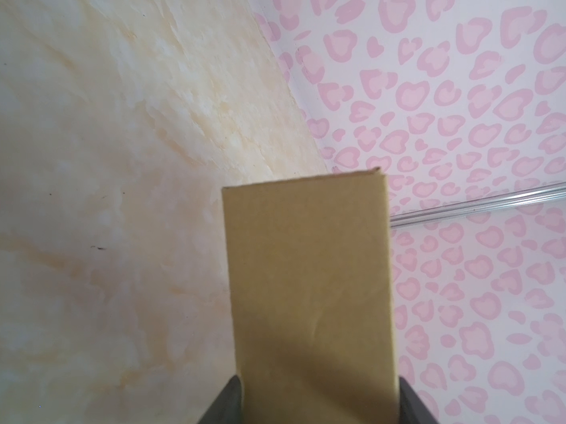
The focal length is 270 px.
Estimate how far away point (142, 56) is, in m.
0.253
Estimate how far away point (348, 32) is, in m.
0.525
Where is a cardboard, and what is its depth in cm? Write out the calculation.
Pixel: (307, 290)
Endpoints: (234, 335), (392, 323)
Size in the image = √((392 − 234)² + (335 − 323)²) = 158 px
Actual size ≈ 4.9 cm
Depth = focal length × actual size ÷ size in the image = 270 × 4.9 ÷ 158 = 8.4 cm
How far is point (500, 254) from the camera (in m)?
0.785
